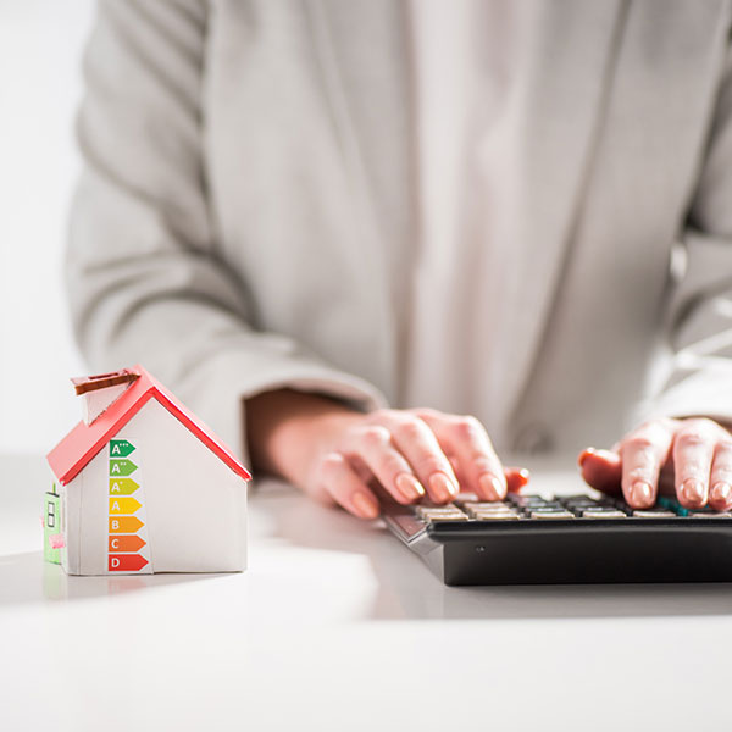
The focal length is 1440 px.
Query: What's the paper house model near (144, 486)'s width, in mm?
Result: About 71 millimeters.
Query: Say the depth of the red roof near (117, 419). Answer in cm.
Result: About 49.6 centimeters.
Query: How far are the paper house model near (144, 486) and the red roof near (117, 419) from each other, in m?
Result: About 0.025 meters.
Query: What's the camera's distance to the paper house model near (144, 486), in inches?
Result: About 19.6 inches.
